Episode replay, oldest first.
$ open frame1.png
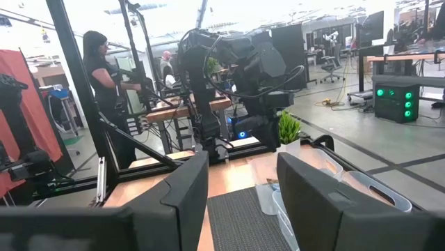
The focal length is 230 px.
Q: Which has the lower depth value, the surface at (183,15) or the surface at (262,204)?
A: the surface at (262,204)
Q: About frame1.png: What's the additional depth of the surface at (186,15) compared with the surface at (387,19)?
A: 98 centimeters
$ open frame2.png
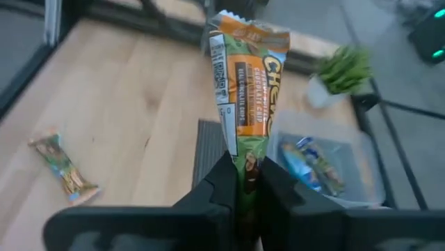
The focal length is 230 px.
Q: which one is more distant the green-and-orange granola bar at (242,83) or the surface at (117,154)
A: the surface at (117,154)
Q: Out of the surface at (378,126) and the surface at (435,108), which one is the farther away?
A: the surface at (435,108)
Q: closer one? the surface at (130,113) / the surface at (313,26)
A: the surface at (130,113)
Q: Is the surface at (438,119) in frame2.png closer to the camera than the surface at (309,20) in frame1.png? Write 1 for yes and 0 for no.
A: 1
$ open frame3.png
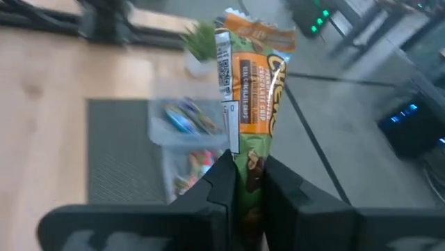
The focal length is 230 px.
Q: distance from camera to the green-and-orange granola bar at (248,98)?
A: 9 centimeters
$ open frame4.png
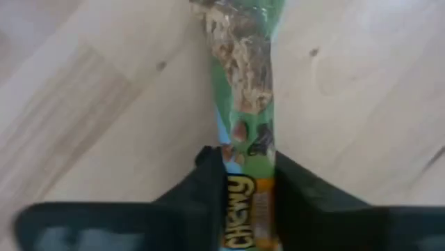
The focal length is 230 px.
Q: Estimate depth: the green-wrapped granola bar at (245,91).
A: 8 centimeters
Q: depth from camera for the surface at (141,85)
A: 10 centimeters
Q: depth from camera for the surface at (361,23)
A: 11 centimeters
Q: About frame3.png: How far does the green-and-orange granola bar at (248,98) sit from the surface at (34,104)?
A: 54 centimeters
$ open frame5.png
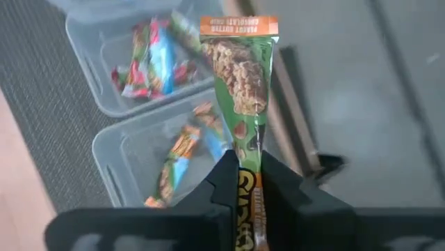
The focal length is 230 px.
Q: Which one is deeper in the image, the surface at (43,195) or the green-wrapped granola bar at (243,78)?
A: the surface at (43,195)
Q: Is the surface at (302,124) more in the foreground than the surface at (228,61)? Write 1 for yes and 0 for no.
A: 0
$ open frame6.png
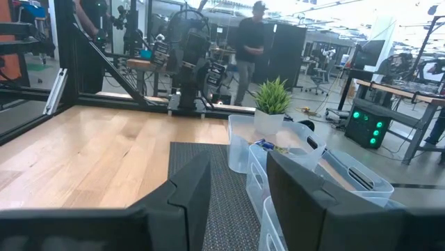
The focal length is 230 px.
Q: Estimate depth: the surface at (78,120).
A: 59 centimeters
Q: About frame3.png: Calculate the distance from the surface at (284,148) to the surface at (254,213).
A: 183 centimeters
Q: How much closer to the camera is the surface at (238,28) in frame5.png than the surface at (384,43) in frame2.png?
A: 252 centimeters
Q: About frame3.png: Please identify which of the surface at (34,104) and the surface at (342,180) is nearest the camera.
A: the surface at (34,104)
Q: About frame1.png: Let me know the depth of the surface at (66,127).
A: 376 centimeters
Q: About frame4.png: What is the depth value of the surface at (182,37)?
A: 10 centimeters
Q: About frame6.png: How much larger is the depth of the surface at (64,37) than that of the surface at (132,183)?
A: 26 centimeters
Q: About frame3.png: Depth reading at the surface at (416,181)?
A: 225 centimeters
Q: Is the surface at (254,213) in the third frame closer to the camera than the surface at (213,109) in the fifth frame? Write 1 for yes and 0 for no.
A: 1
